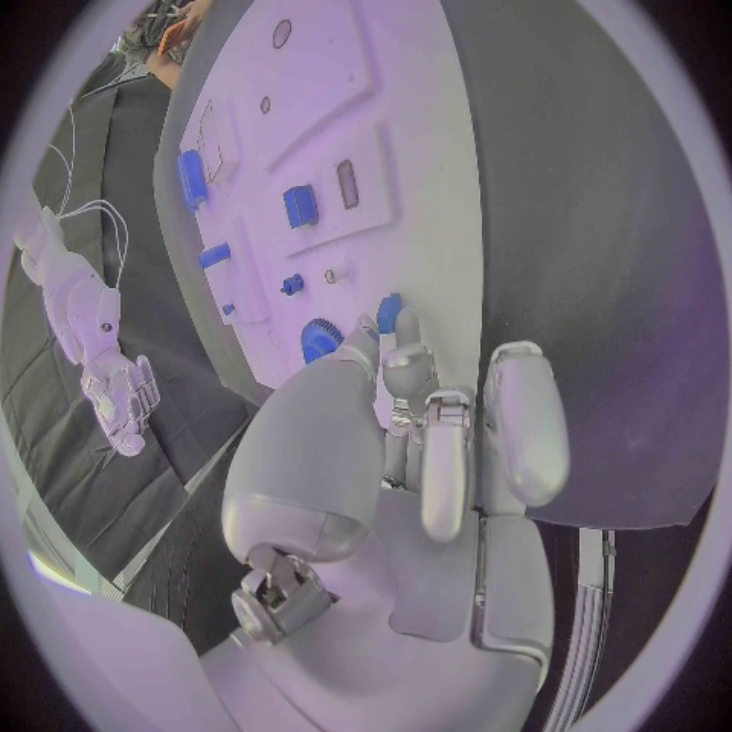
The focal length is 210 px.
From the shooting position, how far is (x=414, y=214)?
4.33 inches

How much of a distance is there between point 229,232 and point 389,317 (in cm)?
21.9

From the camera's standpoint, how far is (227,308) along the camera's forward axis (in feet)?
0.851

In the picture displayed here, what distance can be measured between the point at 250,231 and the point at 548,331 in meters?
0.279

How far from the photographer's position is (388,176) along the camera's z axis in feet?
0.337

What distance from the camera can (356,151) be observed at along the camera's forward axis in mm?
99

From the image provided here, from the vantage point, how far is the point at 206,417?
101.6 cm

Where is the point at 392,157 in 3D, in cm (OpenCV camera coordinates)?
(1.3, -9.9, 9.8)

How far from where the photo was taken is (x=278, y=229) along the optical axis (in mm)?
163

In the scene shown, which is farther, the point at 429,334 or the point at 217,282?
the point at 217,282

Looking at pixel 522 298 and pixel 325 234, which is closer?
pixel 522 298

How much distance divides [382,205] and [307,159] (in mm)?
71

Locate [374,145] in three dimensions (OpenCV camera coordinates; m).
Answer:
(0.002, -0.102, 0.093)

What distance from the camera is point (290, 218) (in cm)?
12.6

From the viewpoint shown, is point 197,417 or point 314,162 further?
point 197,417

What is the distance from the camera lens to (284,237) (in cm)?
16.3

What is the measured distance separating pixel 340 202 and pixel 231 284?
0.214 metres

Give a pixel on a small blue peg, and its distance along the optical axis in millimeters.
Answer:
[391,316], 132 millimeters
